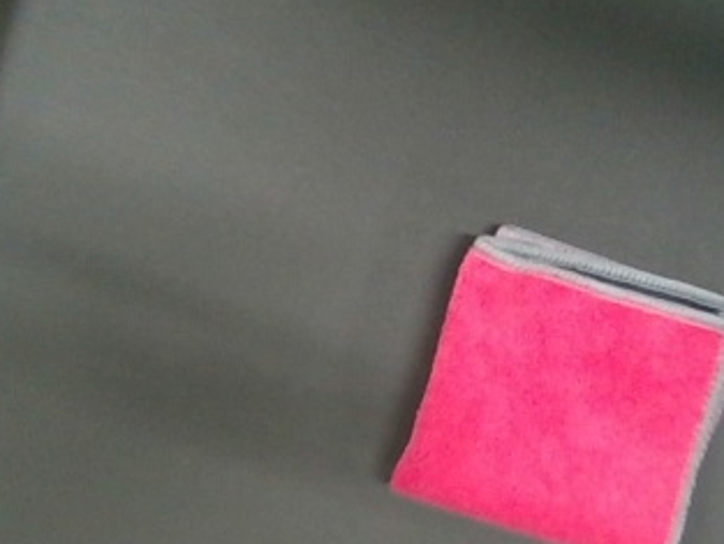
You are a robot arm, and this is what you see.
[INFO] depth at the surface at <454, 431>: 37.2 cm
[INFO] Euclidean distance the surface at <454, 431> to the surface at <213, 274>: 12.4 cm
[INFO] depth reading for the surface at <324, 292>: 38.8 cm
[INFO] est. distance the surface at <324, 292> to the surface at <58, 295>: 12.0 cm
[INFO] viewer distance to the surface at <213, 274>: 39.3 cm
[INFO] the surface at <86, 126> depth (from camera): 39.1 cm
